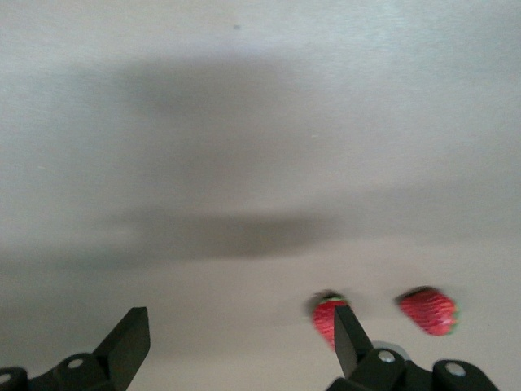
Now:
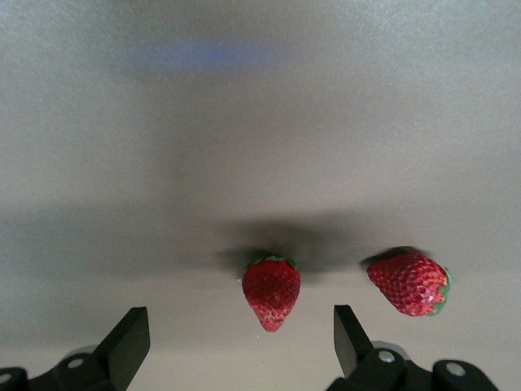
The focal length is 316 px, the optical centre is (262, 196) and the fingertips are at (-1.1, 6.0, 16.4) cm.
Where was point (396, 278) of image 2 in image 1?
[420, 308]
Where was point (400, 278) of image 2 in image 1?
[422, 308]
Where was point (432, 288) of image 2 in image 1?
[446, 314]
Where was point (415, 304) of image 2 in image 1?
[435, 326]
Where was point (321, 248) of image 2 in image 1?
[365, 291]
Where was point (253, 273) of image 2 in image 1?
[319, 311]
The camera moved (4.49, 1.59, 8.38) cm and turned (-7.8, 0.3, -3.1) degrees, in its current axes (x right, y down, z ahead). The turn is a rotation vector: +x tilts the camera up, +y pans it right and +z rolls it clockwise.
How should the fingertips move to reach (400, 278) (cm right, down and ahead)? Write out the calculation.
In image 1: (422, 308)
Lens distortion: small, but there's too little parallax to triangulate reliably
Depth by eye: about 15.6 cm
Right of the camera = (x - centre x) * depth / focal length = (400 - 262) * 15.6 / 316 = 6.8 cm
Down from the camera = (y - centre y) * depth / focal length = (278 - 196) * 15.6 / 316 = 4.0 cm
From the fingertips = (right, down, depth) - fingertips = (6.8, 4.0, 15.6) - (-1.1, 6.0, 16.4) = (7.9, -2.0, -0.8) cm
Is that point where the fingertips would close? no
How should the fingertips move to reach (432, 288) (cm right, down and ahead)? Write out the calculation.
In image 1: (446, 314)
Lens distortion: small
Corrected for the turn = (446, 314) rotated by (7.8, -0.3, 3.1) degrees = (431, 276)
Parallax in y = 276 - 288 = -12 px
Pixels from centre = 276 - 196 = 80 px
Depth = (focal length * move down - pixels from centre * move ahead) / parallax = (316 * 1.59 - 80 * 8.38) / (-12) = (502.44 - 670.4) / (-12) = -167.96 / (-12) = 14.0 cm
Right of the camera = (x - centre x) * depth / focal length = (432 - 262) * 14.0 / 316 = 7.5 cm
Down from the camera = (y - centre y) * depth / focal length = (288 - 196) * 14.0 / 316 = 4.1 cm
From the fingertips = (right, down, depth) - fingertips = (7.5, 4.1, 14.0) - (-1.1, 6.0, 16.4) = (8.6, -1.9, -2.4) cm
Is that point where the fingertips would close? no
